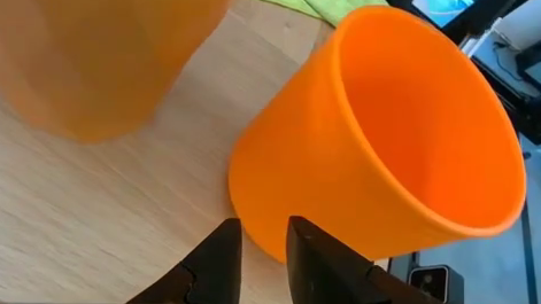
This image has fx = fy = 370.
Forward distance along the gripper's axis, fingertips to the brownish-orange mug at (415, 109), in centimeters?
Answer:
About 7.2 centimeters along the axis.
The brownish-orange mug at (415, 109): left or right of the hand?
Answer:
The answer is right.
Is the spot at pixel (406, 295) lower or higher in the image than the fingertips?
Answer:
The spot at pixel (406, 295) is lower in the image.
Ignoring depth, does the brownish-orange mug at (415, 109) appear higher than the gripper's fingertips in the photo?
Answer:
Yes.
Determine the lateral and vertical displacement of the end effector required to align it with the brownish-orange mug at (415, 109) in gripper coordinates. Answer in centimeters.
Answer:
Go 7.4 centimeters to the right and 2.5 centimeters up.
